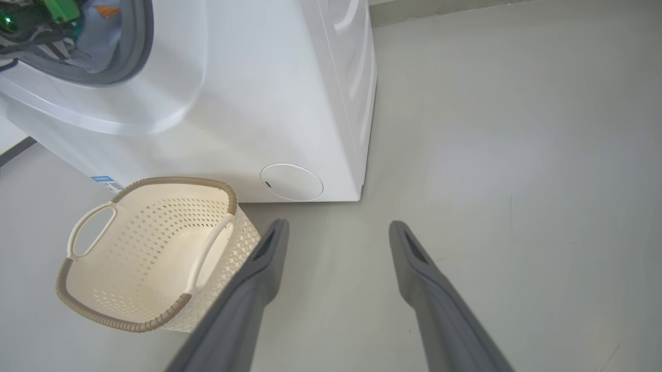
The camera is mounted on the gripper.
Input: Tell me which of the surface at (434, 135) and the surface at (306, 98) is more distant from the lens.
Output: the surface at (434, 135)
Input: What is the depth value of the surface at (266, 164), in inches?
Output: around 16.1 inches
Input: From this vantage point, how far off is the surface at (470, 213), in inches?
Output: around 16.1 inches
